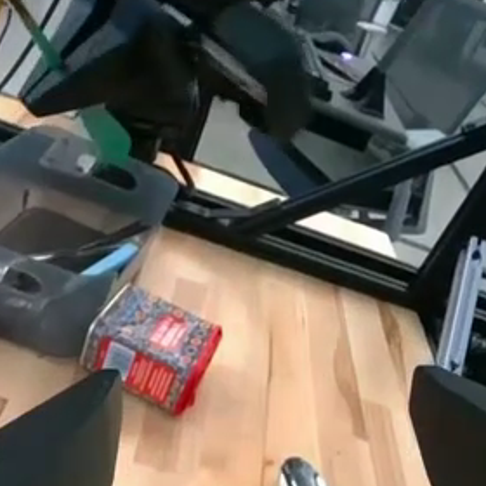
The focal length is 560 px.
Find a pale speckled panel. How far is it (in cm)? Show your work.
Position in the image: (157, 349)
Edge pixels: (93, 321), (203, 374)
Apparent span = sqrt((203 - 93)**2 + (374 - 321)**2) = 122 px
Real span ~ 8.2 cm
Distance = focal length * real span / apparent span = 560 * 8.2 / 122 = 37.6 cm
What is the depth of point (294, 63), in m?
0.24
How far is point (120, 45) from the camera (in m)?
0.26
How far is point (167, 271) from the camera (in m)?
0.54
